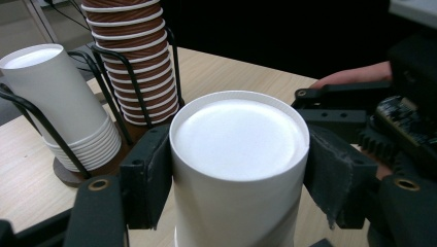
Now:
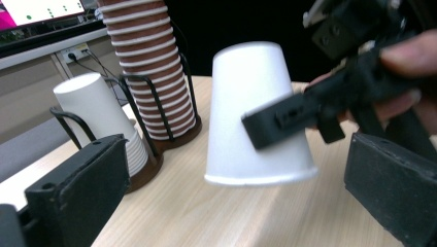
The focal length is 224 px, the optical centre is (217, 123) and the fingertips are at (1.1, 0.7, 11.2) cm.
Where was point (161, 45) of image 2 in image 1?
[143, 18]
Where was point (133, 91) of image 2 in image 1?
[107, 68]
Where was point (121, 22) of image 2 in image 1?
out of view
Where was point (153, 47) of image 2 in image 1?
[133, 20]
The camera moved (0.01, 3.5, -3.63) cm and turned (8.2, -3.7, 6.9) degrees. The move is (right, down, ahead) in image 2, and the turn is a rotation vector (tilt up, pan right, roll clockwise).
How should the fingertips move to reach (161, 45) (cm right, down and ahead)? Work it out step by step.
Match in image 1: (143, 18)
Lens distortion: small
With the camera's turn undone = (143, 18) rotated by (-8.2, 3.7, -6.9) degrees = (153, 64)
Shift in y = 64 − 45 = 19 px
Pixels from centre = 64 − 123 = -59 px
Depth = (focal length × move down − pixels from centre × move ahead) / shift = (224 × 3.5 − (-59) × (-3.63)) / 19 = (784 − 214.17) / 19 = 569.83 / 19 = 30.0 cm
Right of the camera = (x − centre x) × depth / focal length = (161 − 217) × 30.0 / 224 = -7.5 cm
Down from the camera = (y − centre y) × depth / focal length = (45 − 123) × 30.0 / 224 = -10.4 cm
From the fingertips = (right, down, depth) − fingertips = (-7.5, -10.4, 30.0) − (1.1, 0.7, 11.2) = (-8.6, -11.1, 18.8) cm
Would the fingertips close on that exact spot? no
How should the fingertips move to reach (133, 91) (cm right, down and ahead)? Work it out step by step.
Match in image 1: (107, 68)
Lens distortion: small
With the camera's turn undone = (107, 68) rotated by (-8.2, 3.7, -6.9) degrees = (123, 114)
Shift in y = 114 − 91 = 23 px
Pixels from centre = 114 − 123 = -9 px
Depth = (focal length × move down − pixels from centre × move ahead) / shift = (224 × 3.5 − (-9) × (-3.63)) / 23 = (784 − 32.67) / 23 = 751.33 / 23 = 32.7 cm
Right of the camera = (x − centre x) × depth / focal length = (133 − 217) × 32.7 / 224 = -12.3 cm
Down from the camera = (y − centre y) × depth / focal length = (91 − 123) × 32.7 / 224 = -4.7 cm
From the fingertips = (right, down, depth) − fingertips = (-12.3, -4.7, 32.7) − (1.1, 0.7, 11.2) = (-13.4, -5.4, 21.5) cm
Would the fingertips close on that exact spot? no
